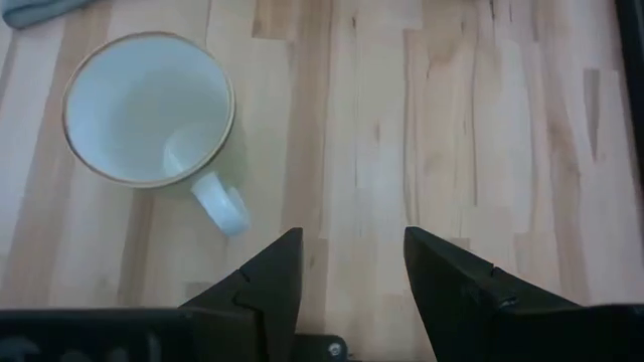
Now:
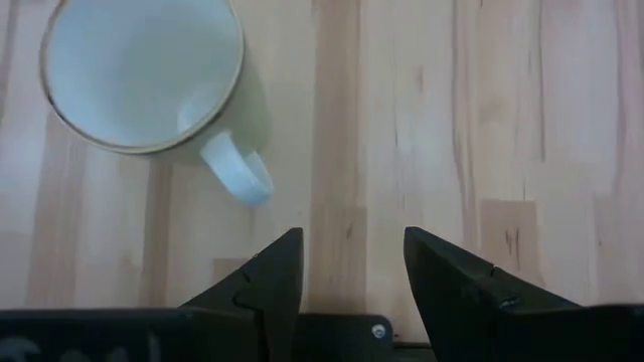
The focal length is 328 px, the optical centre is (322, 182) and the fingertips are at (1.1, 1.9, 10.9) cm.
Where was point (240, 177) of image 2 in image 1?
[224, 209]
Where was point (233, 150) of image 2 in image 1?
[219, 185]
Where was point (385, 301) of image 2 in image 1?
[342, 323]
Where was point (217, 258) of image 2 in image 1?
[190, 282]
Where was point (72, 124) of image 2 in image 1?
[84, 159]
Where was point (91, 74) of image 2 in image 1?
[101, 117]
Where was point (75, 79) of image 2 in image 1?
[88, 121]
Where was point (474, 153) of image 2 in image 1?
[420, 197]
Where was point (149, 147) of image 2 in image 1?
[153, 182]
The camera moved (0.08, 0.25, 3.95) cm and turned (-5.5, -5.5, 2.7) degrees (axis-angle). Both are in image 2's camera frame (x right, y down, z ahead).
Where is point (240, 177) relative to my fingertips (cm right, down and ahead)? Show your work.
Match in image 1: (224, 209)
Lens distortion: small
Corrected for the turn = (224, 209) rotated by (5.5, 5.5, -2.7) degrees = (258, 181)
Shift in x = 258 - 240 = 18 px
Pixels from centre = 258 - 322 = -64 px
Depth = (focal length * move right - pixels from centre * move ahead) / shift = (328 * 0.08 - (-64) * 3.95) / 18 = (26.24 - (-252.8)) / 18 = 279.04 / 18 = 15.5 cm
Right of the camera = (x - centre x) * depth / focal length = (240 - 322) * 15.5 / 328 = -3.9 cm
Down from the camera = (y - centre y) * depth / focal length = (177 - 182) * 15.5 / 328 = -0.2 cm
Offset = (right, down, depth) - fingertips = (-3.9, -0.2, 15.5) - (1.1, 1.9, 10.9) = (-5.0, -2.1, 4.6) cm
Would the fingertips close on that exact spot? no
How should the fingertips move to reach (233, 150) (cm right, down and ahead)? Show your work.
Match in image 1: (219, 185)
Lens distortion: small
Corrected for the turn = (219, 185) rotated by (5.5, 5.5, -2.7) degrees = (252, 158)
Shift in x = 252 - 233 = 19 px
Pixels from centre = 252 - 322 = -70 px
Depth = (focal length * move right - pixels from centre * move ahead) / shift = (328 * 0.08 - (-70) * 3.95) / 19 = (26.24 - (-276.5)) / 19 = 302.74 / 19 = 15.9 cm
Right of the camera = (x - centre x) * depth / focal length = (233 - 322) * 15.9 / 328 = -4.3 cm
Down from the camera = (y - centre y) * depth / focal length = (150 - 182) * 15.9 / 328 = -1.6 cm
Offset = (right, down, depth) - fingertips = (-4.3, -1.6, 15.9) - (1.1, 1.9, 10.9) = (-5.4, -3.5, 5.0) cm
Would the fingertips close on that exact spot? no
